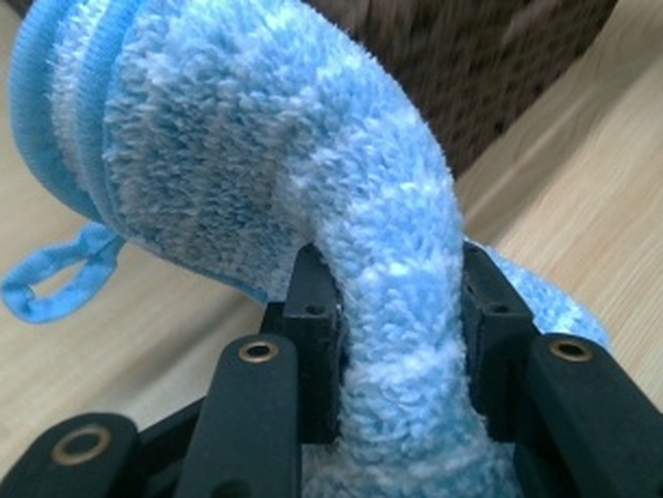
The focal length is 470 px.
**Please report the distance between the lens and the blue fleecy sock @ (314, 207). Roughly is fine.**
9 centimetres or so.

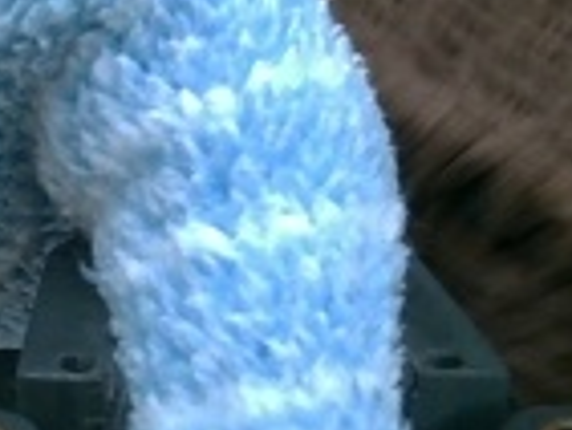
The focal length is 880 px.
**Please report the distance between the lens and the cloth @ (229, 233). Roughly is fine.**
7 centimetres or so.

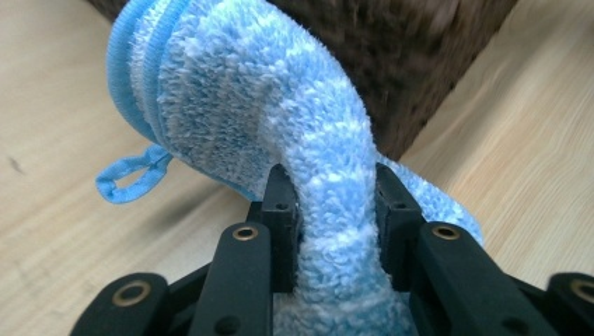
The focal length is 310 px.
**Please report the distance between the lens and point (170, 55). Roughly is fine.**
9 centimetres or so.

